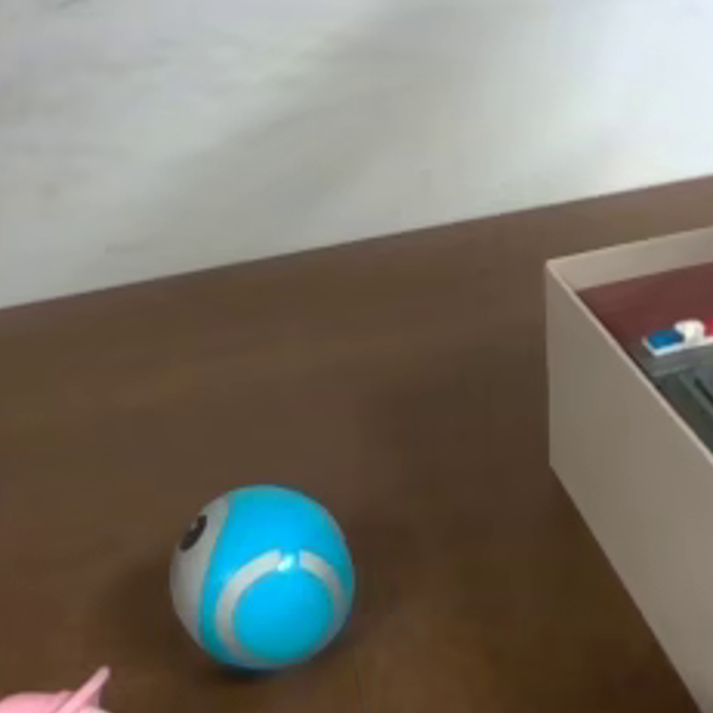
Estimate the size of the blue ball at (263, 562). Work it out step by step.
Physical size ≈ 5.6 cm
Edge pixels: (263, 489), (263, 668)
Size in the image = 668 − 489 = 179 px
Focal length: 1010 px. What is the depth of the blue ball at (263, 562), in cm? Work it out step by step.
Distance from the camera = focal length × physical size / size in the image = 1010 × 5.6 / 179 = 31.6 cm
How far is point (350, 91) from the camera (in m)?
0.595
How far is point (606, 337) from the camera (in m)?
0.313
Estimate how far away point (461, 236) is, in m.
0.623
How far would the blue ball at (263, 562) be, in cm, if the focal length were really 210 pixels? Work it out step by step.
Distance from the camera = focal length × physical size / size in the image = 210 × 5.6 / 179 = 6.6 cm
